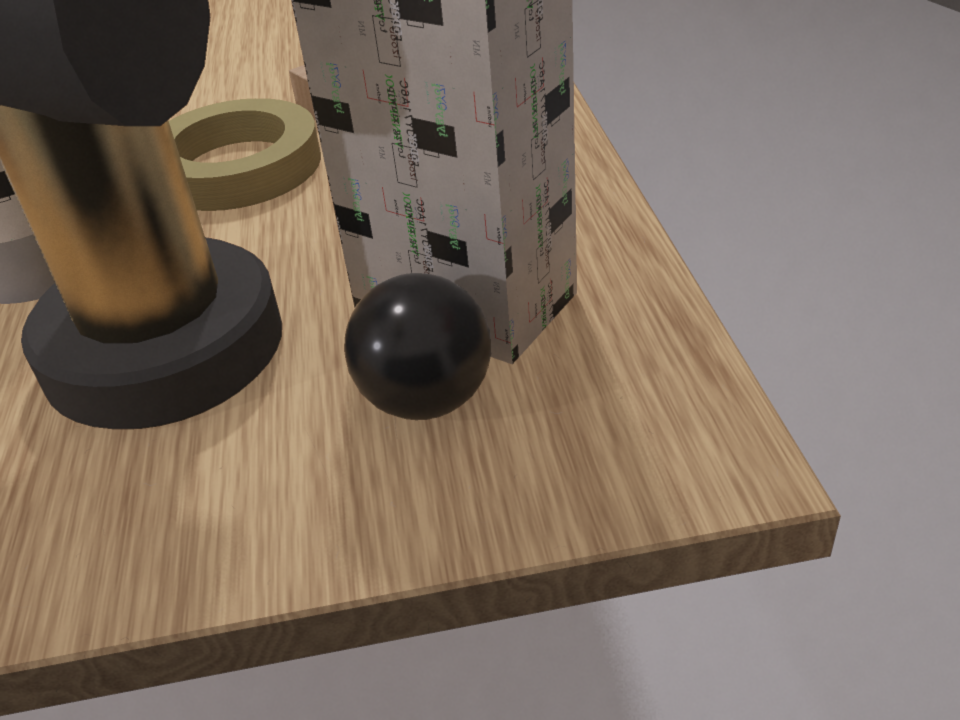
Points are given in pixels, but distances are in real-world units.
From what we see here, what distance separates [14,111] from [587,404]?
270 millimetres

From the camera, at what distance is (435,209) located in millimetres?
429

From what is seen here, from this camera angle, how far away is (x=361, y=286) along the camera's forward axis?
0.493 meters

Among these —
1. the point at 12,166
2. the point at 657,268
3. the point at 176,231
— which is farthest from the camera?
the point at 657,268

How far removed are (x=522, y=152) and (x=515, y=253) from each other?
0.155ft

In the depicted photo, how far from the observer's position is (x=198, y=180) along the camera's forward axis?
1.940ft

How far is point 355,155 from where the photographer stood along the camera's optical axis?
0.437 meters

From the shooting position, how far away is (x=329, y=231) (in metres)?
0.574

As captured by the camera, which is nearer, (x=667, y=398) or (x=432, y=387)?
(x=432, y=387)

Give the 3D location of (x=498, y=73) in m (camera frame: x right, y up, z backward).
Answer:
(0.007, 0.113, -0.372)

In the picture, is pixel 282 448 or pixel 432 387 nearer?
pixel 432 387

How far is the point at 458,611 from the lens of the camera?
37.6 cm

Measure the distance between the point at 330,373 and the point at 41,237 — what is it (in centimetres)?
14.4

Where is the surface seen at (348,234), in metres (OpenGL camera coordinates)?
(-0.066, 0.063, -0.474)

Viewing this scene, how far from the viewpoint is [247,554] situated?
38.5 centimetres

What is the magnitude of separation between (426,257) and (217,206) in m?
0.214

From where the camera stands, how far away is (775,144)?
2253 millimetres

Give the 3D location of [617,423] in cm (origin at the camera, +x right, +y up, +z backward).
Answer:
(6.2, -2.9, -42.6)

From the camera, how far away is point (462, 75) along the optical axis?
37.5 centimetres

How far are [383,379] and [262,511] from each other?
77 mm

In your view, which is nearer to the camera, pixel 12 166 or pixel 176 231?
pixel 12 166

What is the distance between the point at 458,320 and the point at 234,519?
12.8cm

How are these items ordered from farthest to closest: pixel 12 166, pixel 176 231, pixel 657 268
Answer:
pixel 657 268, pixel 176 231, pixel 12 166
